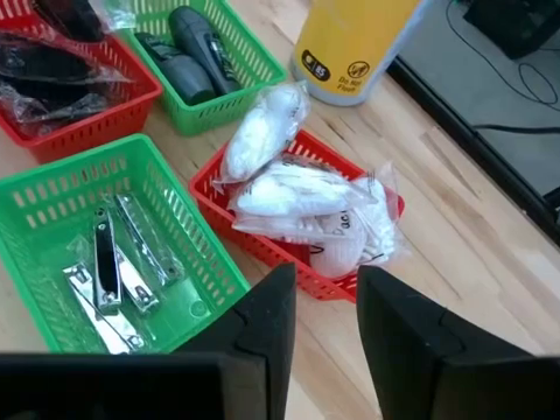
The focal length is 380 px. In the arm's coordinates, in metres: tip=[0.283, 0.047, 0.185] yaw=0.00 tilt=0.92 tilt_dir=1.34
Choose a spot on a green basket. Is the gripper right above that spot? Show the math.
Green basket: pixel (35, 205)
Where the gripper would land: (223, 369)
Error right in the image ≈ -0.144 m
Error up in the image ≈ 0.094 m
Image right, in the arm's axes = (cos(yaw), sin(yaw)) = (cos(0.00), sin(0.00)) = (1.000, 0.000)
Image up, in the arm's axes = (-sin(yaw), cos(yaw)) = (0.000, 1.000)
Move = error right × image right + error up × image up = -0.144 × (1.000, 0.000) + 0.094 × (0.000, 1.000) = (-0.144, 0.094) m
New position = tip + move = (0.283, 0.047) + (-0.144, 0.094) = (0.139, 0.141) m
Distance to move = √((-0.144)² + 0.094²) = 0.172 m
Lined up (within 0.02 m)? 0.172 ≥ 0.02, so no
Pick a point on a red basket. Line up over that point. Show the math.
Red basket: pixel (61, 141)
Where the gripper would land: (223, 369)
Error right in the image ≈ -0.136 m
Error up in the image ≈ 0.138 m
Image right, in the arm's axes = (cos(yaw), sin(yaw)) = (cos(0.00), sin(0.00)) = (1.000, 0.000)
Image up, in the arm's axes = (-sin(yaw), cos(yaw)) = (0.000, 1.000)
Move = error right × image right + error up × image up = -0.136 × (1.000, 0.000) + 0.138 × (0.000, 1.000) = (-0.136, 0.138) m
New position = tip + move = (0.283, 0.047) + (-0.136, 0.138) = (0.147, 0.185) m
Distance to move = √((-0.136)² + 0.138²) = 0.194 m
Lined up to begin with (within 0.02 m)? 0.194 ≥ 0.02, so no
